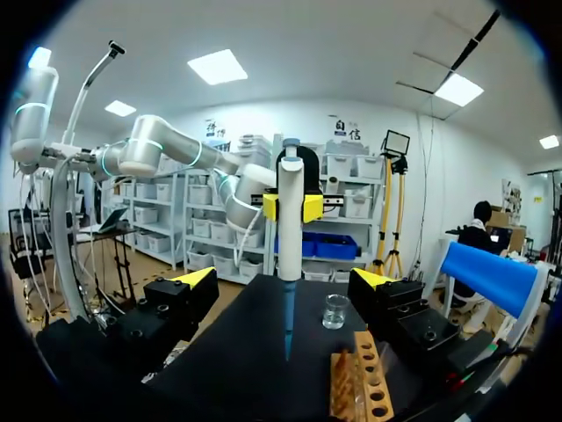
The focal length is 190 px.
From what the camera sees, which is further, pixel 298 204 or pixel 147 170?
pixel 147 170

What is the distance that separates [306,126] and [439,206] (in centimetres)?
229.5

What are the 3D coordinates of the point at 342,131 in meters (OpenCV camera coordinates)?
(0.783, -1.006, 2.306)

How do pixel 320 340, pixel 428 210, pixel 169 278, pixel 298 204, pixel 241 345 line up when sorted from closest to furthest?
pixel 298 204, pixel 241 345, pixel 320 340, pixel 169 278, pixel 428 210

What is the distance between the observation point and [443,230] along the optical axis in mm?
2005

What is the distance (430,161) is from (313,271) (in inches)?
90.48

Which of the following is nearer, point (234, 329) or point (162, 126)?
point (234, 329)

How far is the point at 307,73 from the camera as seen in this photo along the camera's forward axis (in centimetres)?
182.4

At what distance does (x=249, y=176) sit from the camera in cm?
44.0

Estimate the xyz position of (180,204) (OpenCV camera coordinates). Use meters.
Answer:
(-1.601, -0.014, 2.534)

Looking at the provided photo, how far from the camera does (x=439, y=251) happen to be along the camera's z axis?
78.88 inches

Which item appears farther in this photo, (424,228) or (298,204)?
(424,228)

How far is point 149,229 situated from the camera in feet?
7.625

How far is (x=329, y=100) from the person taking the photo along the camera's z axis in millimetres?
2332

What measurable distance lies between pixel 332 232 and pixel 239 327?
6.866 feet

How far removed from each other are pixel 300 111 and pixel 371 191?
1477 mm

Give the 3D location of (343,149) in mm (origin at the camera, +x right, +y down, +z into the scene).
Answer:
(779, -728, 2281)

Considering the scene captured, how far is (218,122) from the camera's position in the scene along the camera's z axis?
265.8 centimetres

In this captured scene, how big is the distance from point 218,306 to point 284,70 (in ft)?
8.923

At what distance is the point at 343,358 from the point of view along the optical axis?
23.7 centimetres

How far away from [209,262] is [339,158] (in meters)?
1.955

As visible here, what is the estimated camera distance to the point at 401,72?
137.5 cm

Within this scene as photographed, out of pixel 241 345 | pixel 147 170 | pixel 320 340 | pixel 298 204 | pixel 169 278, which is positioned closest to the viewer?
pixel 298 204
